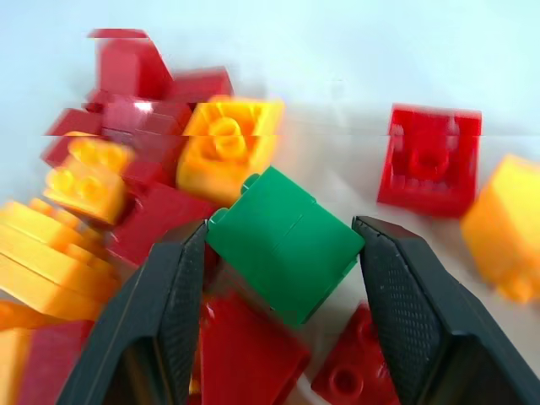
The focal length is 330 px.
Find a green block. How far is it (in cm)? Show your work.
Pixel: (291, 249)
Opposite edges: (236, 202), (333, 289)
Size in the image = √((333 - 236)² + (289 - 202)²) = 130 px
Actual size ≈ 3.9 cm
Depth = focal length · actual size / size in the image = 330 · 3.9 / 130 = 9.9 cm
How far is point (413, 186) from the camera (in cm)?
11.3
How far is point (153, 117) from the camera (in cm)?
14.3
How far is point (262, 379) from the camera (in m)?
0.091
